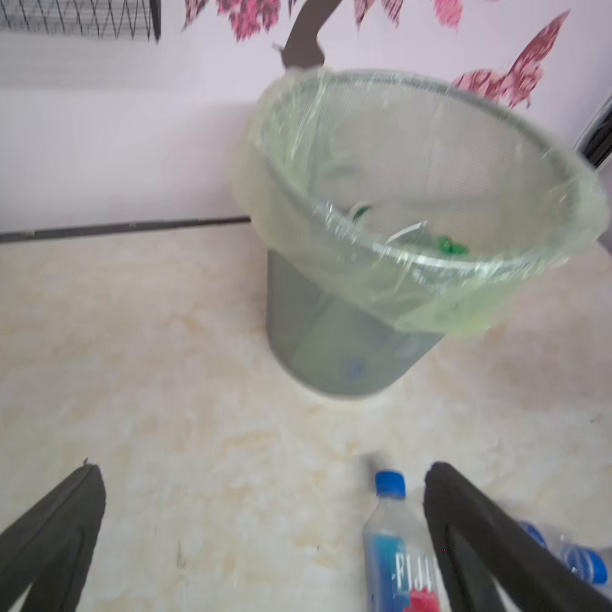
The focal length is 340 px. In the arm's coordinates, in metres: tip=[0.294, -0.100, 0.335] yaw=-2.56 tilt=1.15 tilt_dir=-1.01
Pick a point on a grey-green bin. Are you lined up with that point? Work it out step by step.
Grey-green bin: at (323, 339)
Going straight down, the gripper lands at: (246, 561)
Error right in the image ≈ 0.077 m
Error up in the image ≈ 0.170 m
Image right, in the arm's axes = (cos(yaw), sin(yaw)) = (cos(-2.56), sin(-2.56)) = (-0.836, -0.549)
Image up, in the arm's axes = (-sin(yaw), cos(yaw)) = (0.549, -0.836)
Move = error right × image right + error up × image up = 0.077 × (-0.836, -0.549) + 0.170 × (0.549, -0.836) = (0.029, -0.184) m
New position = tip + move = (0.294, -0.100) + (0.029, -0.184) = (0.323, -0.284) m
Distance to move = √(0.029² + (-0.184)²) = 0.186 m
Lined up (within 0.02 m)? 0.186 ≥ 0.02, so no
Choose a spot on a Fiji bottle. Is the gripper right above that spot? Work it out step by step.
Fiji bottle: at (396, 551)
Going straight down, the gripper lands at: (246, 561)
Error right in the image ≈ 0.139 m
Error up in the image ≈ 0.004 m
Image right, in the arm's axes = (cos(yaw), sin(yaw)) = (cos(-2.56), sin(-2.56)) = (-0.836, -0.549)
Image up, in the arm's axes = (-sin(yaw), cos(yaw)) = (0.549, -0.836)
Move = error right × image right + error up × image up = 0.139 × (-0.836, -0.549) + 0.004 × (0.549, -0.836) = (-0.114, -0.080) m
New position = tip + move = (0.294, -0.100) + (-0.114, -0.080) = (0.180, -0.180) m
Distance to move = √((-0.114)² + (-0.080)²) = 0.139 m
Lined up (within 0.02 m)? 0.139 ≥ 0.02, so no
